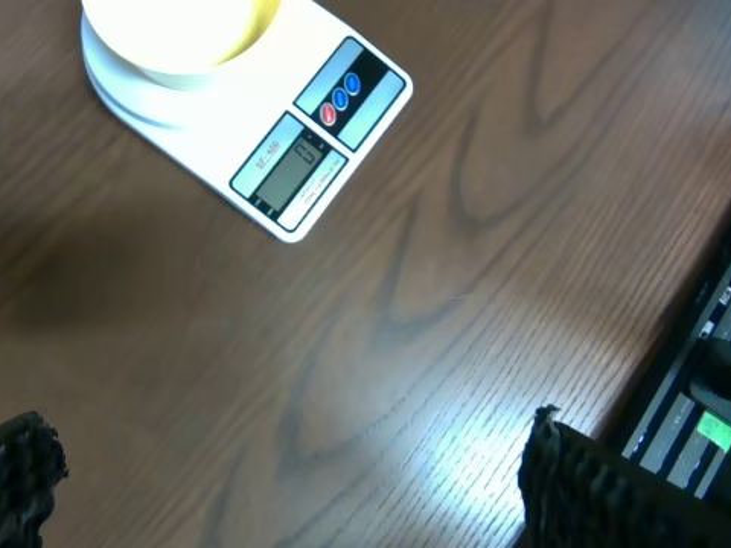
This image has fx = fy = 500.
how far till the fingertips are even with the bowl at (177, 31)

0.280 meters more.

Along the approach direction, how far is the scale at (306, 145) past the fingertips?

0.279 meters ahead.

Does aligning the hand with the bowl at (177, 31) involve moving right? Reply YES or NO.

NO.

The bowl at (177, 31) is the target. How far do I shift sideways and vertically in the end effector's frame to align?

It's 0.076 meters to the left and 0.074 meters up.

